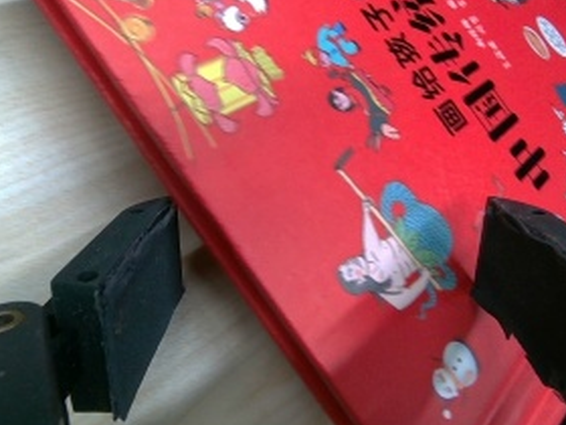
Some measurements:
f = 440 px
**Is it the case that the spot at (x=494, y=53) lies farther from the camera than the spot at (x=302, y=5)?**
yes

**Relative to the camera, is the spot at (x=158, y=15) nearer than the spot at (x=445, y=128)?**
yes

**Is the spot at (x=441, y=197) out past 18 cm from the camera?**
no

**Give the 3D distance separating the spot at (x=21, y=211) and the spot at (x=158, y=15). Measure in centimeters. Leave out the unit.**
5.6

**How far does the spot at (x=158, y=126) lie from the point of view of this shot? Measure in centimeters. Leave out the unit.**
8.3

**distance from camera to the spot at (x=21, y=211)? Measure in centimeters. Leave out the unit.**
10.4

